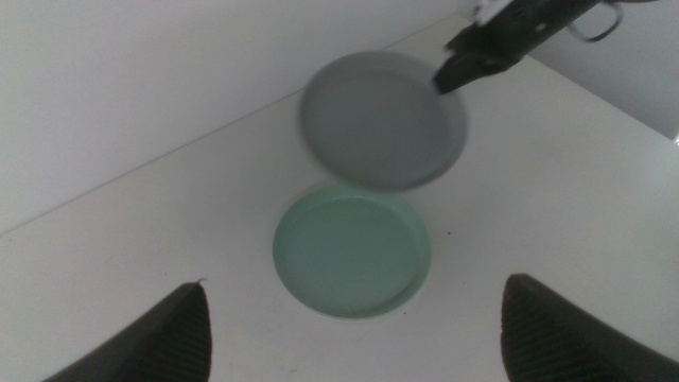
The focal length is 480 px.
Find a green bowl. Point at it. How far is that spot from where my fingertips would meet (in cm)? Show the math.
Where the fingertips would meet: pixel (355, 316), depth ≈ 11.9 cm
Green bowl: pixel (352, 248), depth ≈ 59.3 cm
Ahead = object depth - fingertip depth = 59.3 - 11.9 = 47.4 cm
Right of the fingertips ≈ 1.3 cm
Down from the fingertips ≈ 4.0 cm
Distance = √(ahead² + right² + down²) = √(47.4² + 1.3² + 4.0²) = 47.6 cm
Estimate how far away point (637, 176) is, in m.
0.650
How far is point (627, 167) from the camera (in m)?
0.659
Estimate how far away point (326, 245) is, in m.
0.596
